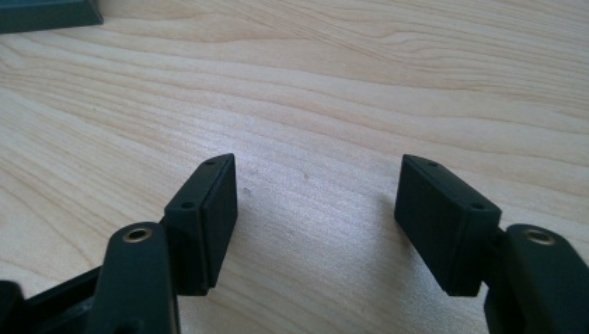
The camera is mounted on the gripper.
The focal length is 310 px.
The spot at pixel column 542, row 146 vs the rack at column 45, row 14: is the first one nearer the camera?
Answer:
yes
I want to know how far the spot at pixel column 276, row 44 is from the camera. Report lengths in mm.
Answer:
~151 mm
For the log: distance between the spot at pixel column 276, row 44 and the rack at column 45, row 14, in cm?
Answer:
~11.6 cm
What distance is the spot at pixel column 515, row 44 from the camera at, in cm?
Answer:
~15.2 cm
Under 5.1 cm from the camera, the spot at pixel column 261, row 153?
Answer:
no
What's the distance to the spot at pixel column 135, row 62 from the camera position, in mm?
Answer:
~145 mm
